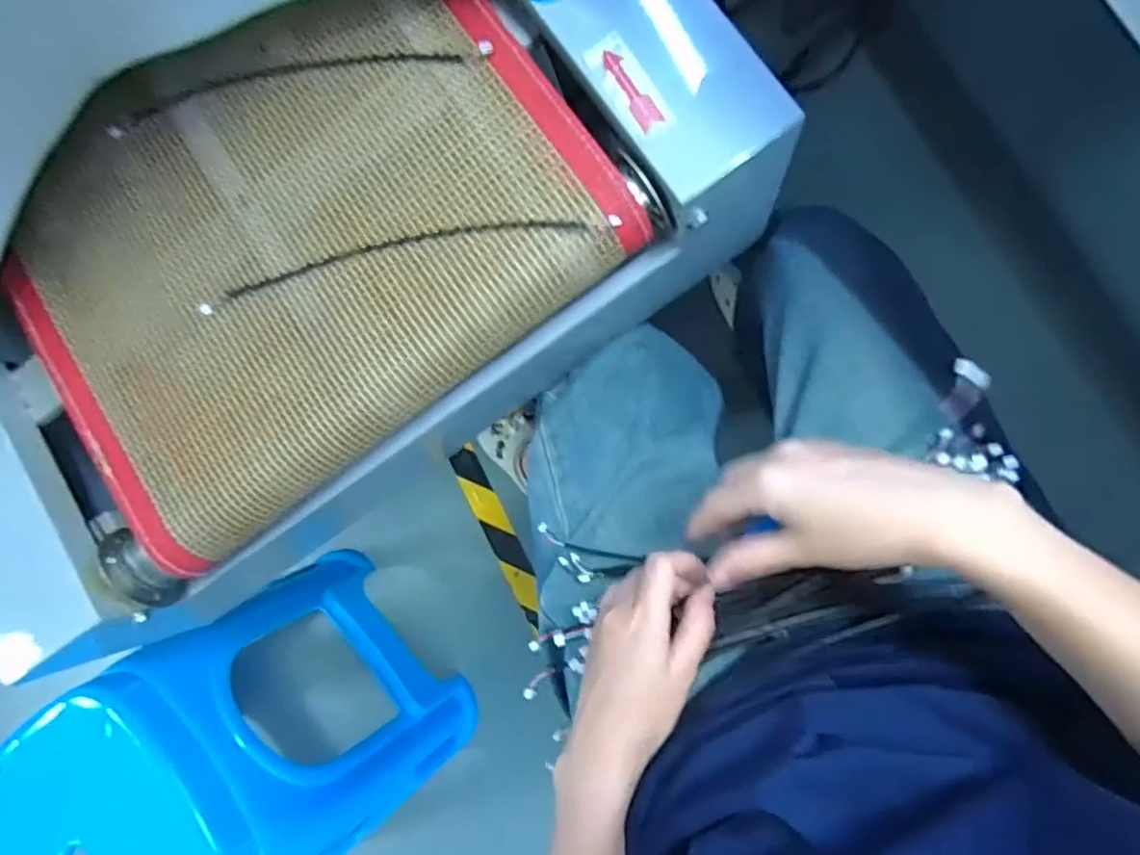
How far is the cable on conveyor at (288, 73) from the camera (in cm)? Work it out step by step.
Edge pixels: (107, 130), (464, 56)
Real span ~ 25.1 cm
Span in the image = sqrt((464 - 107)**2 + (130 - 56)**2) = 365 px
Focal length ~ 640 px
Distance from the camera = focal length * real span / span in the image = 640 * 25.1 / 365 = 44.0 cm
